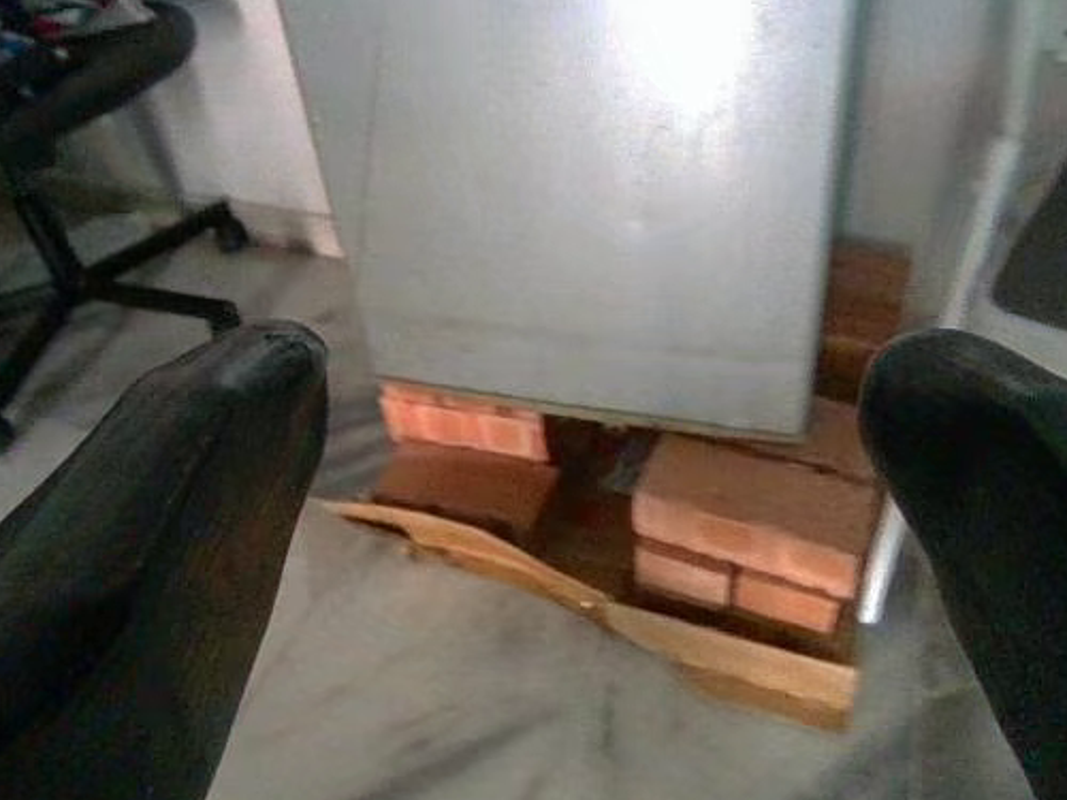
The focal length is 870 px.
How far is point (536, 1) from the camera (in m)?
0.651
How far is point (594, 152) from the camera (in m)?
0.716
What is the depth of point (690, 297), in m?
0.765
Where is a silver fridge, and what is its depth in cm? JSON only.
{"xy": [590, 101], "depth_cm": 68.2}
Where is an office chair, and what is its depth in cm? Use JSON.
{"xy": [22, 80], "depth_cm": 102.2}
